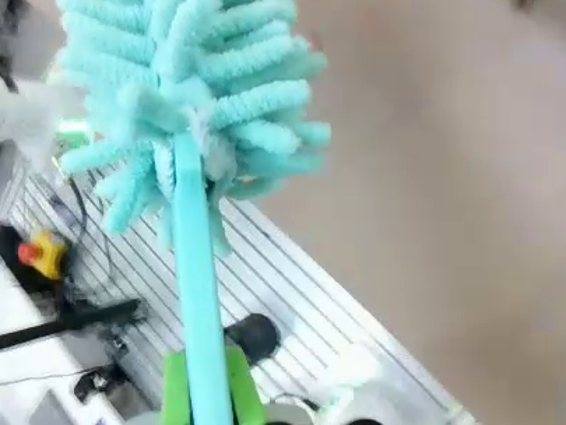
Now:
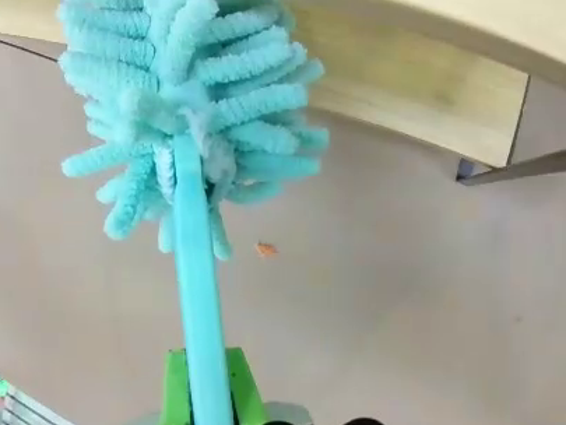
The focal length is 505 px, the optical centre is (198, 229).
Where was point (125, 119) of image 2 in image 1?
moved
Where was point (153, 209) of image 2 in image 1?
moved
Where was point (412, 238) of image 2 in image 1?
[471, 34]
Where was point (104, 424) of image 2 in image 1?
hidden
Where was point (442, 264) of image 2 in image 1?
[488, 59]
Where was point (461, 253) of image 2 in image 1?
[504, 56]
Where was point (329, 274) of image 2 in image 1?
[404, 43]
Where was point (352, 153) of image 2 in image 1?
out of view
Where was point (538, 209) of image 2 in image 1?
out of view
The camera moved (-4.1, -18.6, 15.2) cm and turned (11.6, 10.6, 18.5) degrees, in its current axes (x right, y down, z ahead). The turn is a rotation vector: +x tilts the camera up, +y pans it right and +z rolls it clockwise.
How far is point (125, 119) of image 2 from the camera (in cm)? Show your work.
In image 1: it moved, so can't triangulate
Estimated depth ≈ 15.8 cm
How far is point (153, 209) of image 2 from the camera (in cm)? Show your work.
In image 1: it moved, so can't triangulate
Estimated depth ≈ 17.6 cm
